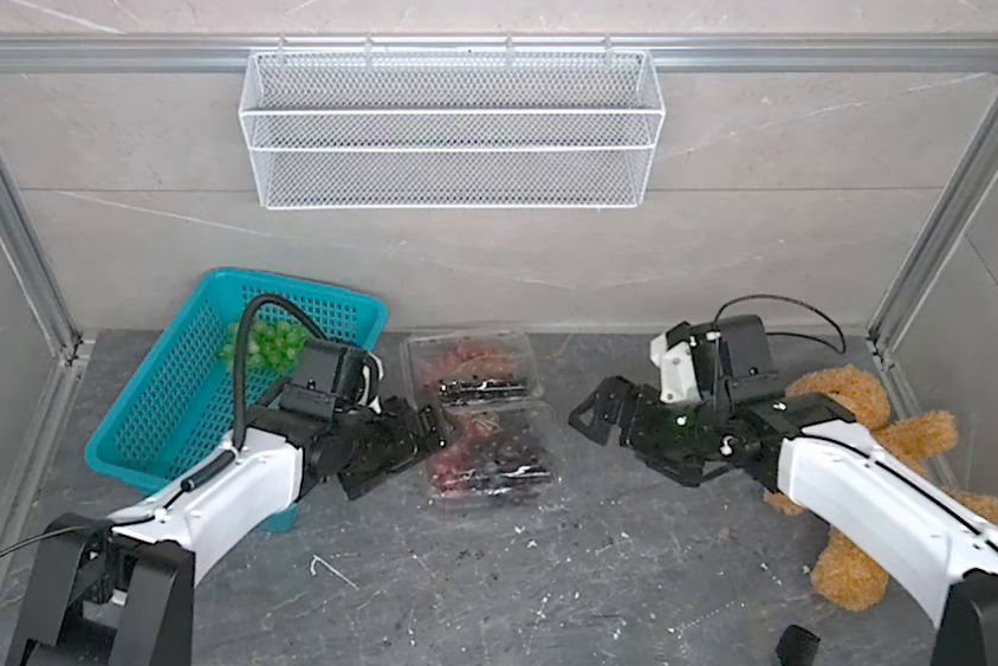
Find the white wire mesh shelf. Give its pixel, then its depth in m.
(310, 142), 0.955 m
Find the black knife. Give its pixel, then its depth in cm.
(796, 650), 94.7 cm
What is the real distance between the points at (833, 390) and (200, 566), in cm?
81.3
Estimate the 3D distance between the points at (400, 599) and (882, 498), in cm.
54.6
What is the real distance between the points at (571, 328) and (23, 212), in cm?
75.2
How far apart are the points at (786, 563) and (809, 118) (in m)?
0.52
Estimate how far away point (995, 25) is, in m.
0.93
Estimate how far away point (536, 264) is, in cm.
118.3
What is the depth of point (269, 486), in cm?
65.1
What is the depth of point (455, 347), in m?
1.14
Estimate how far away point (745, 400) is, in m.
0.72
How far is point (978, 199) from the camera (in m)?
1.07
